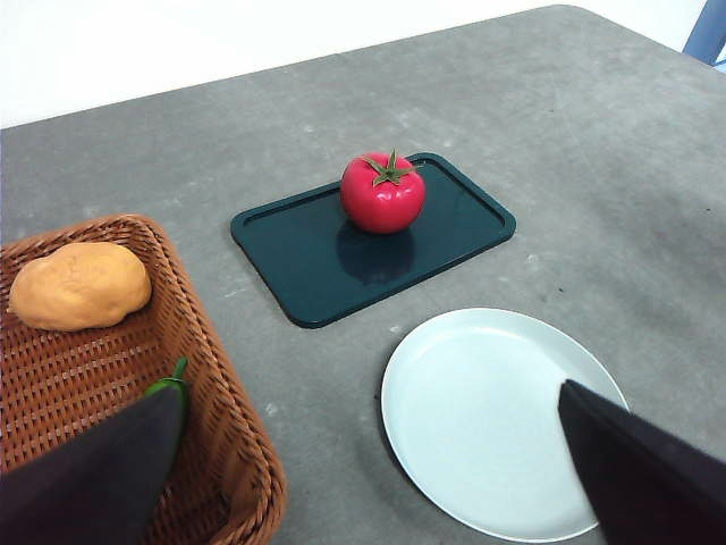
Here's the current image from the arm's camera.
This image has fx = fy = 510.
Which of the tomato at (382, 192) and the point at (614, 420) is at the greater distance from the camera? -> the tomato at (382, 192)
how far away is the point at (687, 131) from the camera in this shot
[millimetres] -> about 726 mm
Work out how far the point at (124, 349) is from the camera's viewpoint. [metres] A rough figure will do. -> about 0.40 m
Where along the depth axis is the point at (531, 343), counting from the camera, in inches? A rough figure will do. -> about 17 in
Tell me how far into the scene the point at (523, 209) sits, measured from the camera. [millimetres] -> about 576 mm
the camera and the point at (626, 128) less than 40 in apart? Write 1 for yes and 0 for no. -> 1
